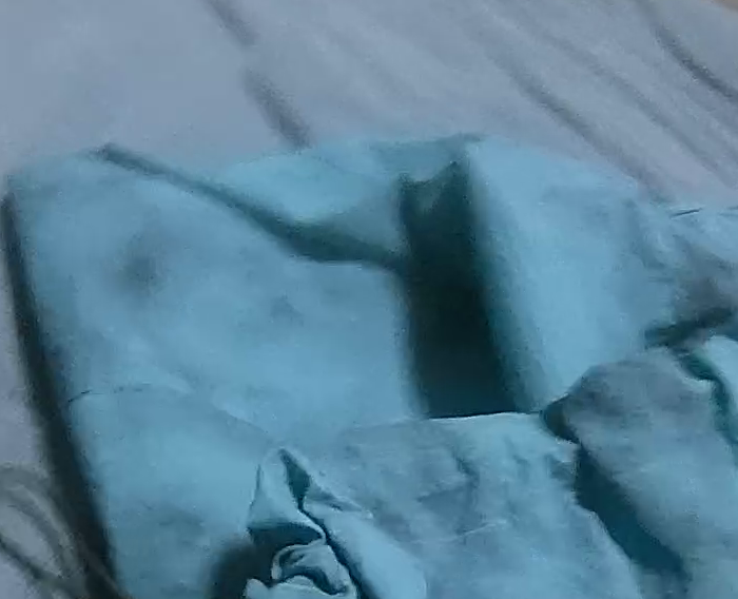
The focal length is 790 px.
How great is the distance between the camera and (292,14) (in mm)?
628

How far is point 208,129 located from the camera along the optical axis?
17.17 inches

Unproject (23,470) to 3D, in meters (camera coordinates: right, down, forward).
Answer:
(-0.111, 0.052, 0.229)

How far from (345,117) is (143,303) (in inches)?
9.64

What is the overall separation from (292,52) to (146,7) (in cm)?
12.1

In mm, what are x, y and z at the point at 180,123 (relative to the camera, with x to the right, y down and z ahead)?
(-105, -103, 431)

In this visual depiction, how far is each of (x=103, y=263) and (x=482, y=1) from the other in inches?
27.60

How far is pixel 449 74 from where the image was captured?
2.087 ft

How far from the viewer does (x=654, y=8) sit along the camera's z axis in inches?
42.67

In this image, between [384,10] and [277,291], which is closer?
[277,291]

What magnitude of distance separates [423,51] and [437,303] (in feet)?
1.296

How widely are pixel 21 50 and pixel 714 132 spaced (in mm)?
679

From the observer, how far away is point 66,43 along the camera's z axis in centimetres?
47.7

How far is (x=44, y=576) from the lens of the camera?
0.667ft

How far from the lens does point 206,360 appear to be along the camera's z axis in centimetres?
28.0

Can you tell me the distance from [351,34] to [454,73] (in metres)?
0.092

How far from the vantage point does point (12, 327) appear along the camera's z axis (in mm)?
275

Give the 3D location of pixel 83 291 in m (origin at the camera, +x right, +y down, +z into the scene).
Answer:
(-0.107, -0.005, 0.283)

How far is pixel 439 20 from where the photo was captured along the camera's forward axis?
749 millimetres
